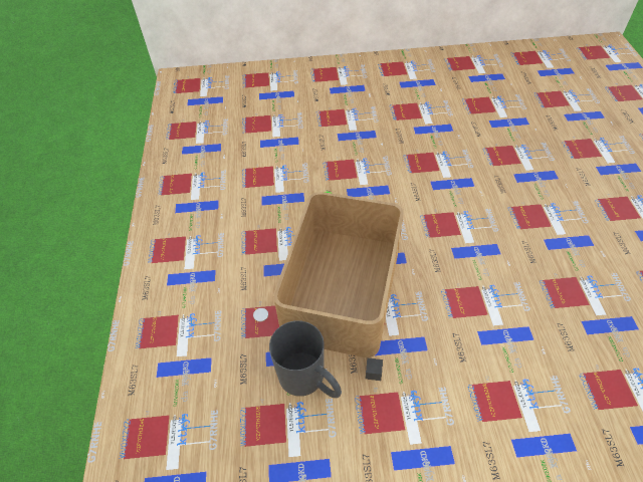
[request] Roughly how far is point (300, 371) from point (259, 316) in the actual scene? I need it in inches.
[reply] Roughly 7.1 inches
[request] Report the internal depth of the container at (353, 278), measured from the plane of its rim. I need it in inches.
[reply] Roughly 3.9 inches
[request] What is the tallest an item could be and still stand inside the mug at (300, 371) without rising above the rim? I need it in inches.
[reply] Roughly 3.7 inches
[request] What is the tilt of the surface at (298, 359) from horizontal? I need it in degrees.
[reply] Roughly 0 deg
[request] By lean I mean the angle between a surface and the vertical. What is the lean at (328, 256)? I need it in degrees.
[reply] Roughly 90 deg
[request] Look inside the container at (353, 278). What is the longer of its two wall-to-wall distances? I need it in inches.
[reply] Roughly 8.7 inches
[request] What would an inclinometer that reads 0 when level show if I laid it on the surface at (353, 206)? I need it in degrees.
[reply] Roughly 90 deg
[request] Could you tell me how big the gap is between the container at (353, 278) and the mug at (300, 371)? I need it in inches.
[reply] Roughly 0.4 inches
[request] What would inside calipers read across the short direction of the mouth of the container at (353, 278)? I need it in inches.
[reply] Roughly 5.9 inches
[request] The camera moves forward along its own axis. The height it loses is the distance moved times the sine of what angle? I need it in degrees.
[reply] Roughly 52 deg
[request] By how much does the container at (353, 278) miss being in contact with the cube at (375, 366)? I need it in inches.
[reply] Roughly 0.4 inches
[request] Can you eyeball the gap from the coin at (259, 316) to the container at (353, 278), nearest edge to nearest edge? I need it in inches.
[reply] Roughly 1.0 inches
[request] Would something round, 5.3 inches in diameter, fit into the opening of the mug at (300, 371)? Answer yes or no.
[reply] No
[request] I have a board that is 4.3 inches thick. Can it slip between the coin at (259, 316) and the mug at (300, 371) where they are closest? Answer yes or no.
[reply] No
